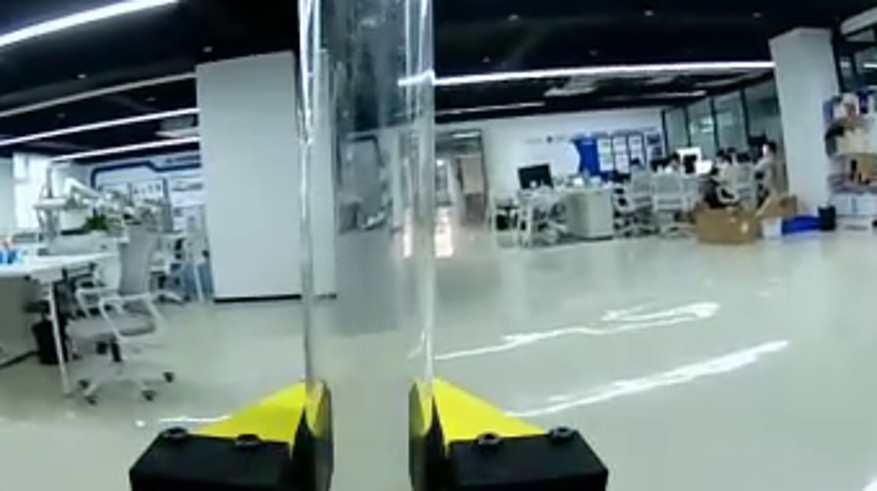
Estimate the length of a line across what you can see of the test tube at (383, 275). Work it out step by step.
Real span ~ 2.2 cm
Edge pixels: (303, 275), (433, 275)
Apparent span = 433 - 303 = 130 px
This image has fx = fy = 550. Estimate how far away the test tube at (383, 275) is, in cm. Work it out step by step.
Depth = focal length * real span / apparent span = 550 * 2.2 / 130 = 9.3 cm
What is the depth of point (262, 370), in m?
3.05
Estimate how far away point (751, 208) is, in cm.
536.7
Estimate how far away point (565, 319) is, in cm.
349.6
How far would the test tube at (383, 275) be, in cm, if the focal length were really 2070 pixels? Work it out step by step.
Depth = focal length * real span / apparent span = 2070 * 2.2 / 130 = 35.0 cm
